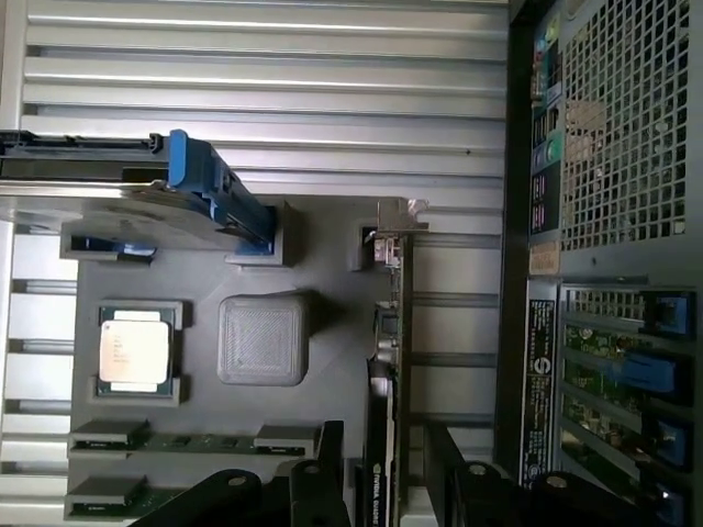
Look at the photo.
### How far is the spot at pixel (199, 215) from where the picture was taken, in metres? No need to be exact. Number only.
0.16

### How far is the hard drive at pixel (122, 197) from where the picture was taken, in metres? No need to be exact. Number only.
0.14

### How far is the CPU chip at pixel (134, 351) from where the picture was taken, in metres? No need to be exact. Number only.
0.26

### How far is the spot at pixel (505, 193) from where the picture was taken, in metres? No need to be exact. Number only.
0.27

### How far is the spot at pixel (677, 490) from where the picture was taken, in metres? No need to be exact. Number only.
0.14

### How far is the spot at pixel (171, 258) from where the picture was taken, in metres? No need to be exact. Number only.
0.28

